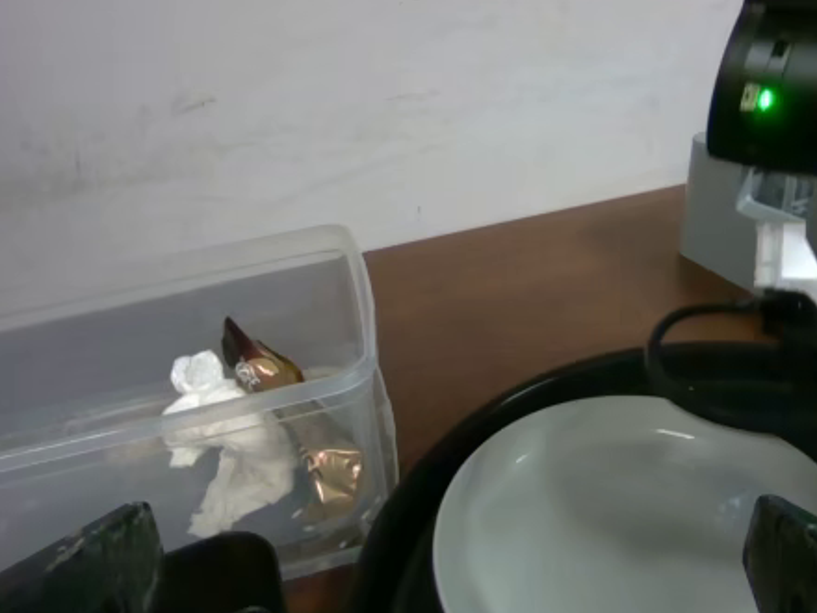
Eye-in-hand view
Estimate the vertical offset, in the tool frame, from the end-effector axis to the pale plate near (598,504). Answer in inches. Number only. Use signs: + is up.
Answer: -5.7
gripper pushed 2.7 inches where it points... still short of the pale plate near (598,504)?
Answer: Yes.
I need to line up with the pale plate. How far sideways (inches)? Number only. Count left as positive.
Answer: -2.8
